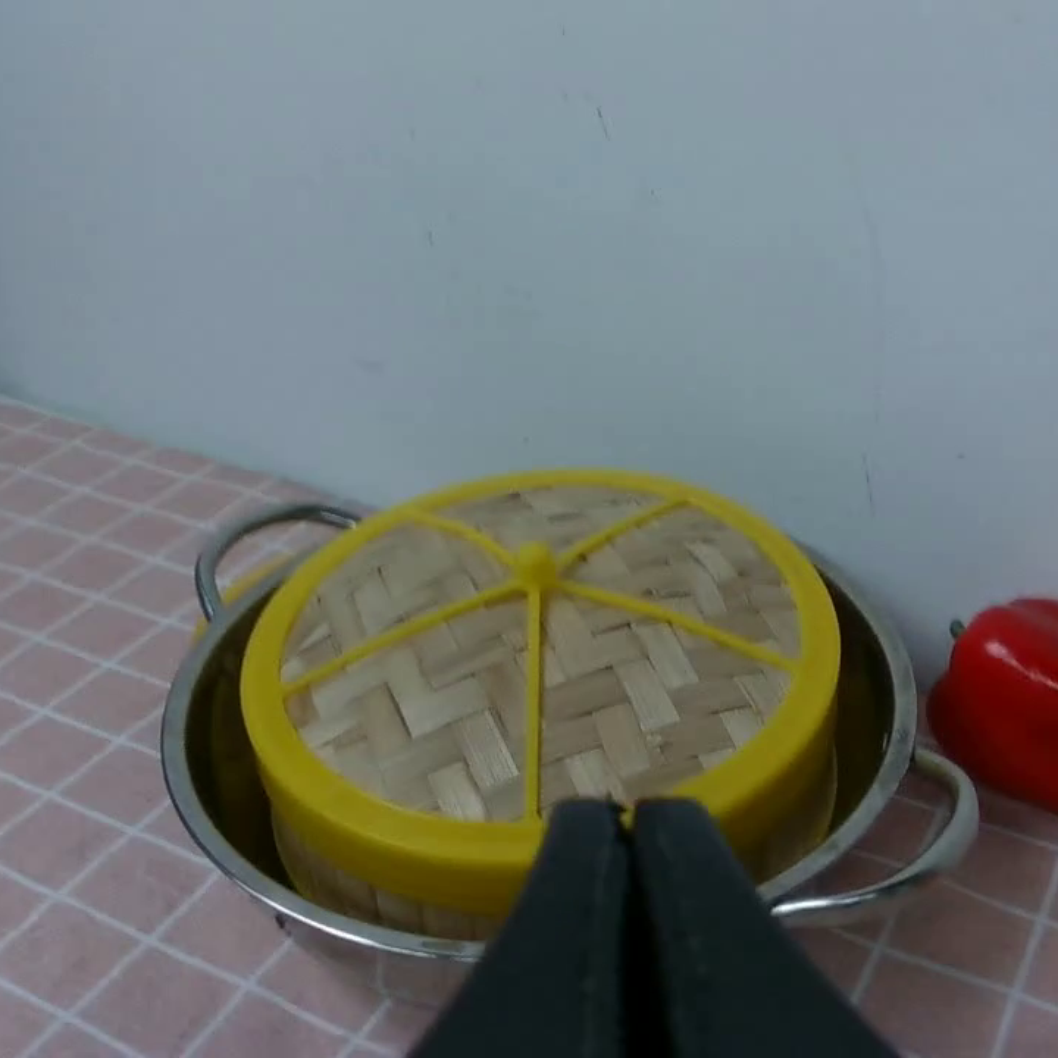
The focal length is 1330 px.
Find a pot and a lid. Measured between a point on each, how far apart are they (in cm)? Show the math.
Pot: at (415, 964), depth ≈ 42.2 cm
Lid: at (545, 641), depth ≈ 48.7 cm
Difference in the image plane ≈ 10.5 cm
Depth difference = 48.7 - 42.2 = 6.5 cm
Total distance = √(difference in the image plane² + depth difference²) = √(10.5² + 6.5²) = 12.3 cm
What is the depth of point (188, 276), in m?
0.757
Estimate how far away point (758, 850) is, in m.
0.447
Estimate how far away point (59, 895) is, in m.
0.542
